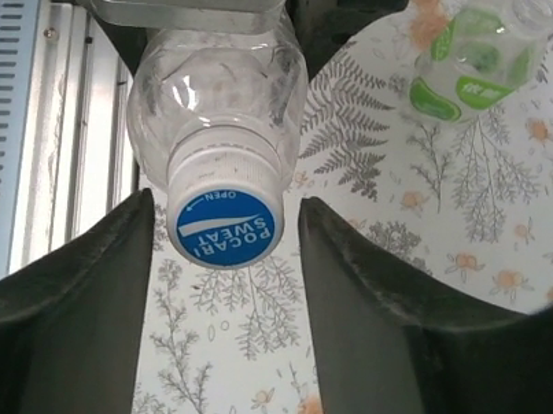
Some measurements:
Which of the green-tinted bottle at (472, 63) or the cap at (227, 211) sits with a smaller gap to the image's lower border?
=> the cap
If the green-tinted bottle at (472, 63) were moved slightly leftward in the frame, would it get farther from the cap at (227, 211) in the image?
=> no
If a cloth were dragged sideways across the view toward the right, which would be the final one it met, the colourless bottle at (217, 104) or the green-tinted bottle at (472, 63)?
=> the green-tinted bottle
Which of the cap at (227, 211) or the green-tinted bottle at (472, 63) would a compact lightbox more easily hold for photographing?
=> the cap
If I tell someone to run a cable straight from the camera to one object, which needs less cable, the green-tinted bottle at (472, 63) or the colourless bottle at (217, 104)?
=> the colourless bottle
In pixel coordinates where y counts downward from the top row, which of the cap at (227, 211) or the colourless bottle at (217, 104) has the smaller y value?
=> the colourless bottle
